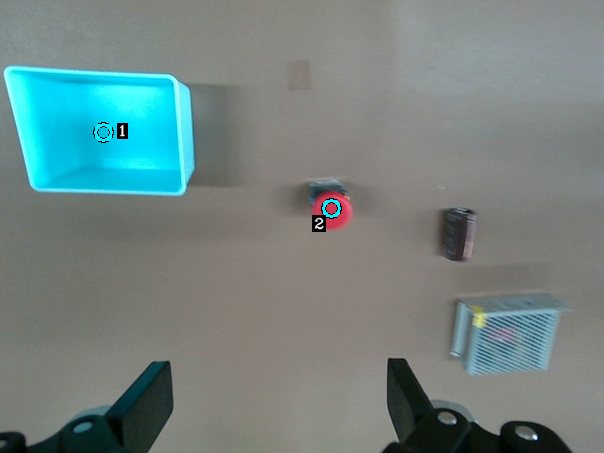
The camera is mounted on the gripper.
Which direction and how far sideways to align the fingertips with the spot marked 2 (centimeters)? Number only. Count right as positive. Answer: +3.6
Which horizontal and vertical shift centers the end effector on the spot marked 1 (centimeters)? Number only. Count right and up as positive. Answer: [-20.9, +14.8]
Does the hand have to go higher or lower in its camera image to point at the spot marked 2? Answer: up
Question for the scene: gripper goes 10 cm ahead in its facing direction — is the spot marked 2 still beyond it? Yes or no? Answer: yes
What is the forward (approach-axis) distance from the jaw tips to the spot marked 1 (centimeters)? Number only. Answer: 24.4
